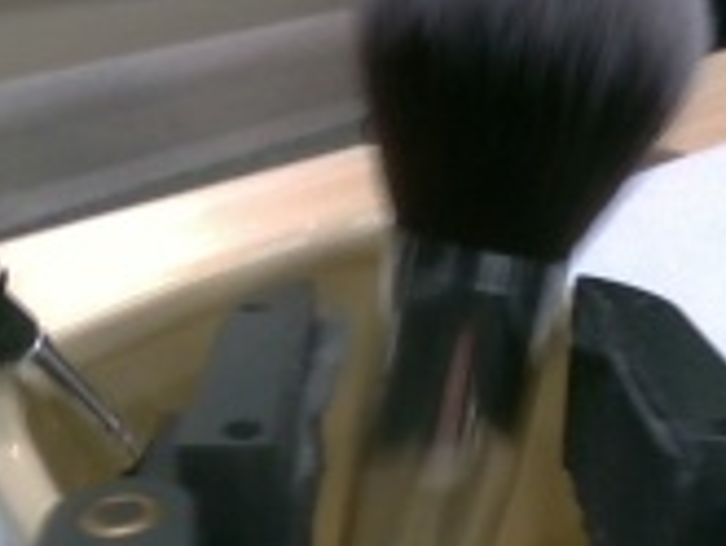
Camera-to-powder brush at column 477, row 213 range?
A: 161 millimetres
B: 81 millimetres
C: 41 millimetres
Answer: B
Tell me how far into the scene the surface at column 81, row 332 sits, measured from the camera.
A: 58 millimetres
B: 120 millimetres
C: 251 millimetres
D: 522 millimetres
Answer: B
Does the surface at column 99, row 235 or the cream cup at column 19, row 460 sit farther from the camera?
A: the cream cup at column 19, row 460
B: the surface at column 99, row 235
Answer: B
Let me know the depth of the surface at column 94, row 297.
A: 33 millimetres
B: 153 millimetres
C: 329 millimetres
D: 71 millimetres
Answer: C
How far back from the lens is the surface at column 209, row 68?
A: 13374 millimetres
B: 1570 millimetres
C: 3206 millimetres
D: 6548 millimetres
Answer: B
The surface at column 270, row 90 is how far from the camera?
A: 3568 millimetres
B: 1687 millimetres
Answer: B
